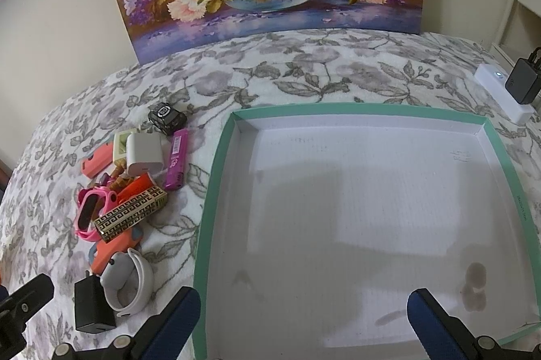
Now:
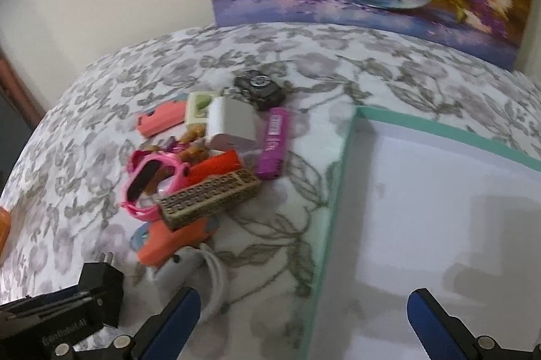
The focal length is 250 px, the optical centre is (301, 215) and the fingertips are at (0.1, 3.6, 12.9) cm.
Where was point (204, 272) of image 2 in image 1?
[135, 270]
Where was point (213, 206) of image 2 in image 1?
[132, 219]
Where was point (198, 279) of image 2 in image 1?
[134, 278]
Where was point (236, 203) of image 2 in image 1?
[153, 214]
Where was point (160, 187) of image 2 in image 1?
[100, 213]
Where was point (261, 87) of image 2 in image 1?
[164, 116]
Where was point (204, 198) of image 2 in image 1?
[124, 213]
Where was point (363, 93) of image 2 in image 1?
[250, 96]
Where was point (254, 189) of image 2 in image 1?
[163, 199]
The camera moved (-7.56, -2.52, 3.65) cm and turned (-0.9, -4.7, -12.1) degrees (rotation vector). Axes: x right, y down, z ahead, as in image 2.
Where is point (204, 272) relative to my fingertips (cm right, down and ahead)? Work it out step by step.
Match in image 1: (135, 270)
Lens distortion: too large to triangulate
Depth by eye ≈ 17.5 cm
Right of the camera ≈ -7.3 cm
Down from the camera ≈ 4.3 cm
From the fingertips = (right, down, depth) - fingertips = (-7.3, 4.3, 17.5) - (0.1, 3.6, 12.9) = (-7.4, 0.7, 4.6) cm
Is that point where the fingertips would close? no
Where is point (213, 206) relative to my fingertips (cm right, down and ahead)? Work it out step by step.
Match in image 1: (132, 219)
Lens distortion: too large to triangulate
Depth by eye ≈ 16.7 cm
Right of the camera ≈ -6.2 cm
Down from the camera ≈ -0.6 cm
From the fingertips = (right, down, depth) - fingertips = (-6.2, -0.6, 16.7) - (0.1, 3.6, 12.9) = (-6.3, -4.2, 3.8) cm
Is that point where the fingertips would close? no
